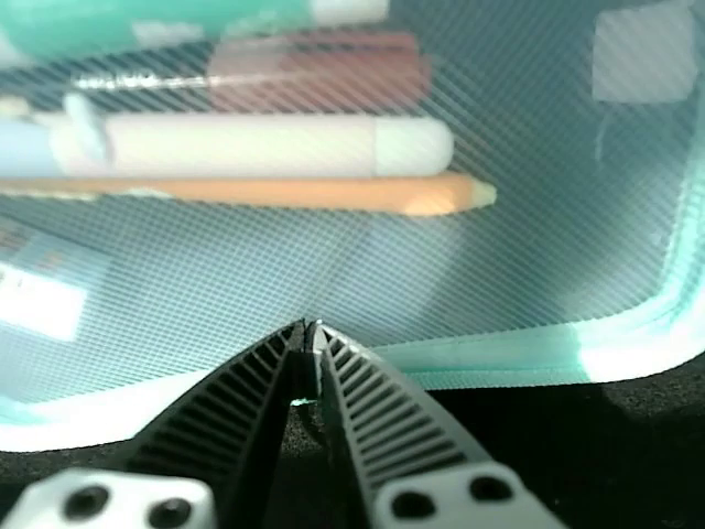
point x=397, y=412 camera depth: 10.5 cm
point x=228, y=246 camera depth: 14.0 cm
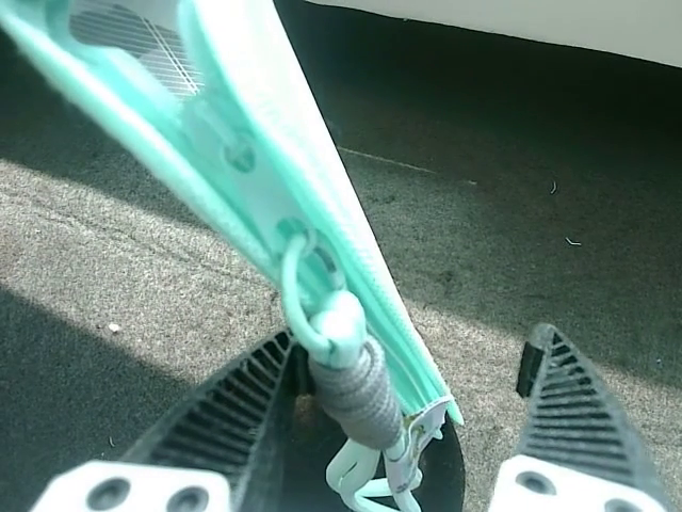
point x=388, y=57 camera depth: 40.2 cm
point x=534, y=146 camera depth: 33.2 cm
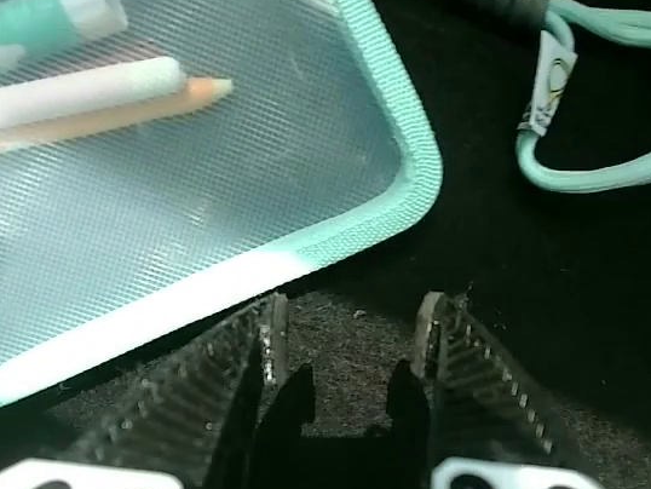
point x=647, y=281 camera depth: 19.0 cm
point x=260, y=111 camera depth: 18.0 cm
